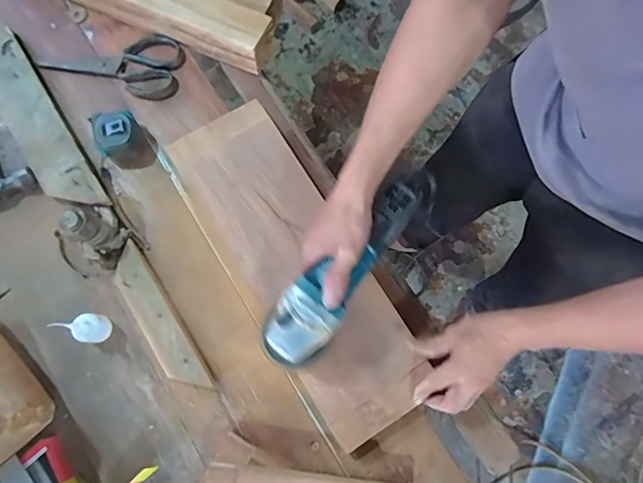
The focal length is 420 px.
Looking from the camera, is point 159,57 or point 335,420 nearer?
point 335,420

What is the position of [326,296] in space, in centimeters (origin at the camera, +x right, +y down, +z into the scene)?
(0.6, 5.9, 46.0)

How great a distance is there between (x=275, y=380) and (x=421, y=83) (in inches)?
16.44

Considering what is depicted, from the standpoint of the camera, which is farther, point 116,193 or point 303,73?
point 303,73

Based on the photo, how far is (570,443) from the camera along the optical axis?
1.223 m

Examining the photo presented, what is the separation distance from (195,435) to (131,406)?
95 mm

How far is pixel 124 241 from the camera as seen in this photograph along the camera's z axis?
602 mm

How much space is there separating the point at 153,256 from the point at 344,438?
1.170 feet

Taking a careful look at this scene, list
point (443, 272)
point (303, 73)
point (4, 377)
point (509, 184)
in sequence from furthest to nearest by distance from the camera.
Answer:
point (303, 73) → point (443, 272) → point (509, 184) → point (4, 377)

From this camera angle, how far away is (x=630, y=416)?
1251 mm

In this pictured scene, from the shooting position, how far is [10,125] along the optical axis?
0.642 meters

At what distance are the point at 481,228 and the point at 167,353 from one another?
3.591ft

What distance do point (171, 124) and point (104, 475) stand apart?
493 mm

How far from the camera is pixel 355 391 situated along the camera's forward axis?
54.0 centimetres

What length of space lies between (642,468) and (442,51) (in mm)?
1390

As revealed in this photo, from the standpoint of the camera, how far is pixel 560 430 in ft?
4.031

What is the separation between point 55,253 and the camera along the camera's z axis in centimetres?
61.4

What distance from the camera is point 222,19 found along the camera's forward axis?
0.615 metres

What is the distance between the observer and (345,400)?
540 mm

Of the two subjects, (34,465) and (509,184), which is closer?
(34,465)

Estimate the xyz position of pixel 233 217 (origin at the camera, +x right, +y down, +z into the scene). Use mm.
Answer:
(-125, -34, 600)

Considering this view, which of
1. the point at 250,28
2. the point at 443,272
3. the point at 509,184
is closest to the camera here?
the point at 250,28

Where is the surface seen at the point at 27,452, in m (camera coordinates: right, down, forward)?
(-0.364, 0.261, 0.524)
